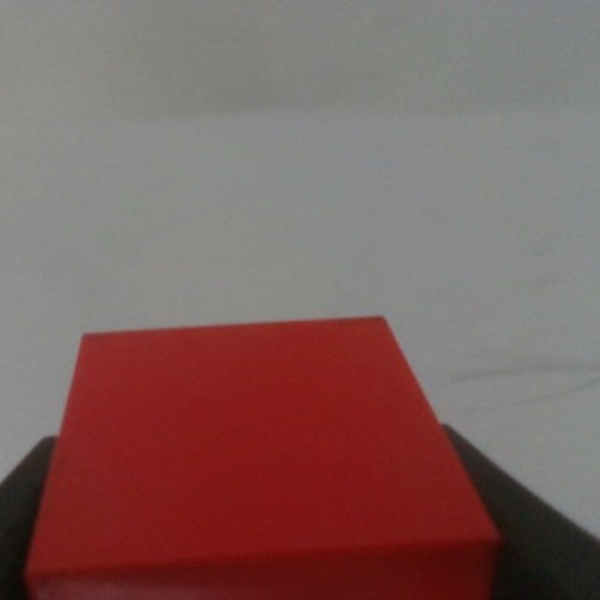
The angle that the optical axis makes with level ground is 71°.
